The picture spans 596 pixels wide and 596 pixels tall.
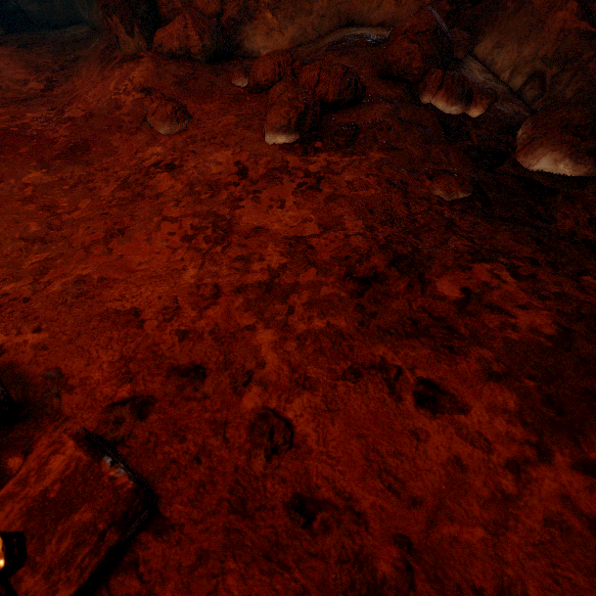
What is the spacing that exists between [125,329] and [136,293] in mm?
114

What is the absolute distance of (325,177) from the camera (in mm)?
1134

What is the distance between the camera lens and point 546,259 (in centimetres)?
84

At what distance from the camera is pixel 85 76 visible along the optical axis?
2148 mm

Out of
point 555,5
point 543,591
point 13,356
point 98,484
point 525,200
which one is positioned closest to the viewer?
point 543,591

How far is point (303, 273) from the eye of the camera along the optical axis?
0.82 metres

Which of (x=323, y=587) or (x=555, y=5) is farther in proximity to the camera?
(x=555, y=5)

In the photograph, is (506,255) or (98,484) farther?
(506,255)

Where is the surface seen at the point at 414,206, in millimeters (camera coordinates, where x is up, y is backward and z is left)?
(297, -1018, -379)

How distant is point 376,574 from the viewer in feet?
1.32

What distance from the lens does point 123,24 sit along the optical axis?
5.83 feet

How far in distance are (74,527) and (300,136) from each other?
1357 millimetres

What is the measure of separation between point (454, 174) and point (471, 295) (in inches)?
26.5

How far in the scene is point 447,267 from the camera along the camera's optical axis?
789mm

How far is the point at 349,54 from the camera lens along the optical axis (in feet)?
5.29

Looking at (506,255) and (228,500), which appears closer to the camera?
(228,500)

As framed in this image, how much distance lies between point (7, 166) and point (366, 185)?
1.62 metres

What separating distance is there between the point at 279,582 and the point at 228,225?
902 millimetres

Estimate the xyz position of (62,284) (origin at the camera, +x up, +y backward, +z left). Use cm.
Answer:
(4, -94, 71)

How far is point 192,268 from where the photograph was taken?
92cm

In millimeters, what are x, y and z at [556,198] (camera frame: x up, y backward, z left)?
(339, -1064, -874)

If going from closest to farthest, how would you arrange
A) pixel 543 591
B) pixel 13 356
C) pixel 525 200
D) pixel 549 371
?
pixel 543 591 < pixel 549 371 < pixel 13 356 < pixel 525 200

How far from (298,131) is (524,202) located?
0.84 m
